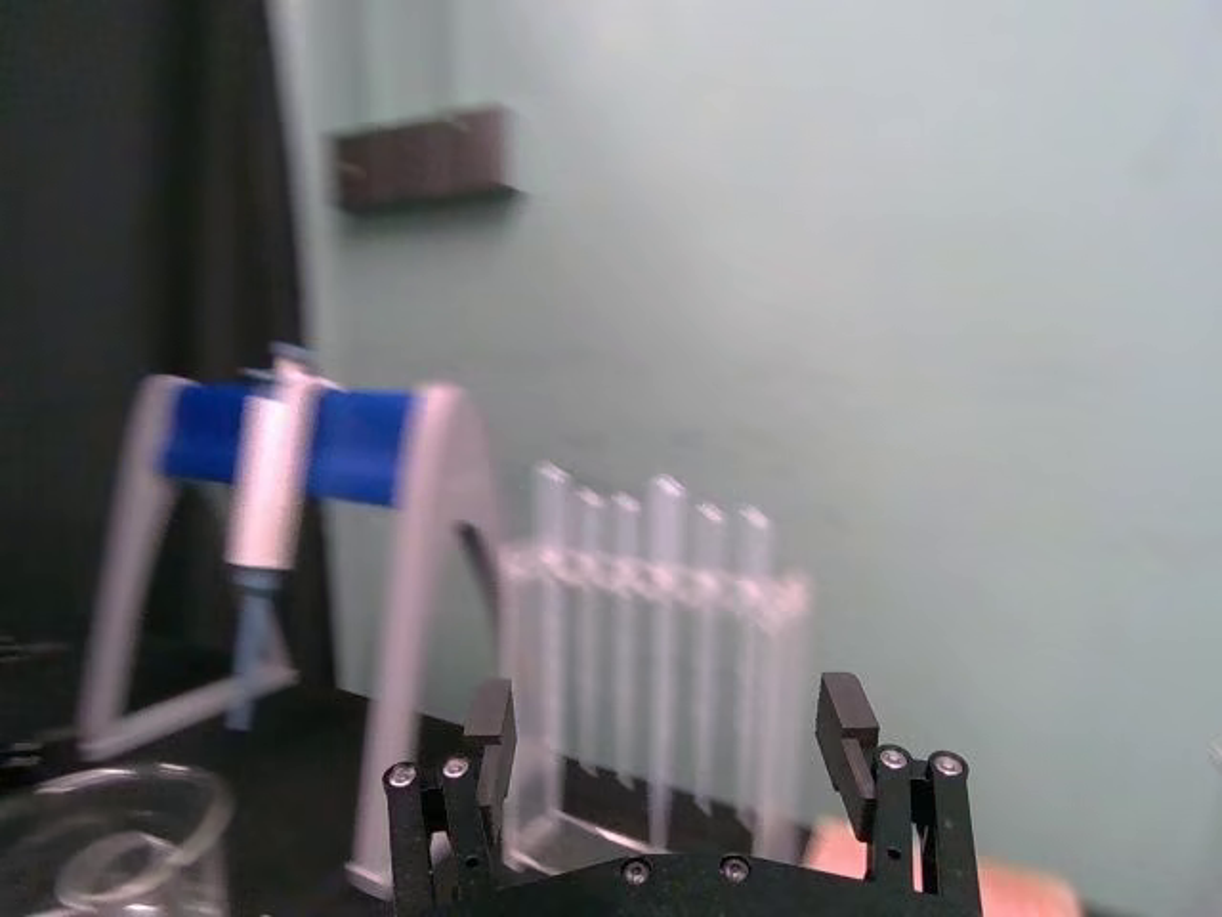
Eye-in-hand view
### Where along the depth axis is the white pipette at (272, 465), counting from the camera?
0.450 metres.

